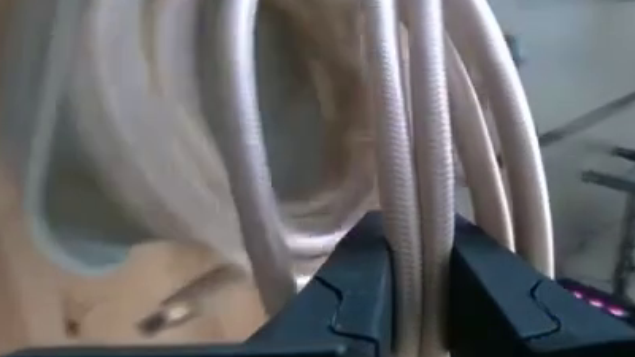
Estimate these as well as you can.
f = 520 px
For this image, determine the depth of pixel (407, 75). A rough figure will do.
About 3 in from the camera.
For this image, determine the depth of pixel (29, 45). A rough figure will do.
About 8 in from the camera.
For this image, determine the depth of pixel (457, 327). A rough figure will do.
About 3 in from the camera.
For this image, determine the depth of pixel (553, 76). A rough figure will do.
About 94 in from the camera.
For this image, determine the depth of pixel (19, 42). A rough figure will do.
About 7 in from the camera.
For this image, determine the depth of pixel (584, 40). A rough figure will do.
About 99 in from the camera.
